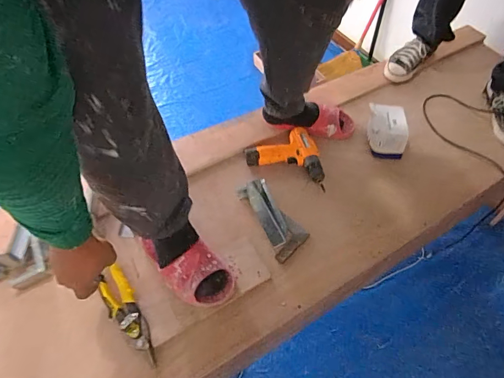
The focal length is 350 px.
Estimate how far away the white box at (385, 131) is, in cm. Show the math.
Endpoints: (388, 105), (388, 159)
True size ≈ 16.2 cm
Apparent size = 159 - 105 = 54 px
Distance = focal length × true size / apparent size = 350 × 16.2 / 54 = 105.0 cm
